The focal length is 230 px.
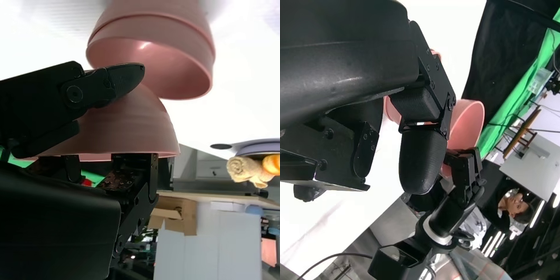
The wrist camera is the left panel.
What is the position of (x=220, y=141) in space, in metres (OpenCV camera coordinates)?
(0.208, 0.005, 0.610)

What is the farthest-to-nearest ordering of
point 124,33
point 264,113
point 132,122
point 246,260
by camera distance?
point 246,260 > point 264,113 > point 124,33 > point 132,122

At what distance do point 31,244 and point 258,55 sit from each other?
12.28 inches

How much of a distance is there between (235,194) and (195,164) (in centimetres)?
38.7

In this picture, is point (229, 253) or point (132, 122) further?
point (229, 253)

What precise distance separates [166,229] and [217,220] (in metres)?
0.475

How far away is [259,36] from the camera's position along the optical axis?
0.257 meters

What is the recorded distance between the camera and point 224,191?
66.53 inches

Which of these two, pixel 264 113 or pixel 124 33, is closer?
pixel 124 33

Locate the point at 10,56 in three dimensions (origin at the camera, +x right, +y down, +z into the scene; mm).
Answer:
(-197, -127, 337)

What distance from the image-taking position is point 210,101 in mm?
415

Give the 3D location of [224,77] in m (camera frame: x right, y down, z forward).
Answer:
(0.122, -0.090, 0.340)

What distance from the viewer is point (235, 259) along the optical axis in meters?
1.824

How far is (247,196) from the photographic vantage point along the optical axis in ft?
4.975

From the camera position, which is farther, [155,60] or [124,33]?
[155,60]

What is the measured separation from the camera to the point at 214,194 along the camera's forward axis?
163.7 cm

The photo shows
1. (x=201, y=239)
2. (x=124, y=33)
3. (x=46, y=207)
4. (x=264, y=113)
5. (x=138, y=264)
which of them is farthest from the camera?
(x=138, y=264)

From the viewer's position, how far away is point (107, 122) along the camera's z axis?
118 millimetres

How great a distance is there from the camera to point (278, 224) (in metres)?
1.911

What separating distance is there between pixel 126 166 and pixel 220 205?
74.81 inches

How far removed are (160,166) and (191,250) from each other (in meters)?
1.381

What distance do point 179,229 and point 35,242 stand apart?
2.153 metres

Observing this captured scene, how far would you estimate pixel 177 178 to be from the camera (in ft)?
6.454
